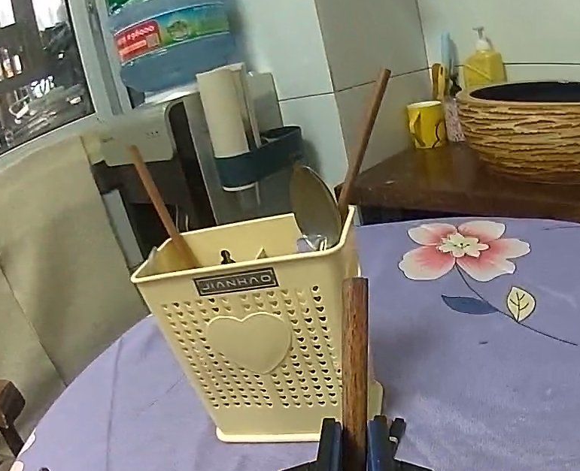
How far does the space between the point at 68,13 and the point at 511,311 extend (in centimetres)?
117.7

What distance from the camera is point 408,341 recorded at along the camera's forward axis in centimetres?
39.9

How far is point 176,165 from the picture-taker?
86.1 centimetres

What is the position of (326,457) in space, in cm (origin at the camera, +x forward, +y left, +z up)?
(9.5, -0.7, -4.9)

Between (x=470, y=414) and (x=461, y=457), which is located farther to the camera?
(x=470, y=414)

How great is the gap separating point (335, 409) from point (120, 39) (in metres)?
0.88

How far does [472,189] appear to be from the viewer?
28.68 inches

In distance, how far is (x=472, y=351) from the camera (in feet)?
1.18

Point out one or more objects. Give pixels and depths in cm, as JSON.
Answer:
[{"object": "cream perforated utensil holder", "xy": [252, 333], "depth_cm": 28.5}, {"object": "woven basin", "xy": [560, 126], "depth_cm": 59.5}, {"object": "brown chopstick", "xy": [355, 363], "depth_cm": 11.8}]

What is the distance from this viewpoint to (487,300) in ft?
1.38

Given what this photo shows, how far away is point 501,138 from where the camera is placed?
681mm

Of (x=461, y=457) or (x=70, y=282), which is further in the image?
(x=70, y=282)

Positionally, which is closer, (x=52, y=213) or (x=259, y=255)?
(x=259, y=255)

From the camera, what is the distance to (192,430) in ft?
1.19

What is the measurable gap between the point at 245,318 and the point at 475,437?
177mm

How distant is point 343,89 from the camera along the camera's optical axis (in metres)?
0.92

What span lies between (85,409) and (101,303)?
0.71m

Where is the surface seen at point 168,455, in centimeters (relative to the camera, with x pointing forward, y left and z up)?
(34.1, 10.5, -17.5)
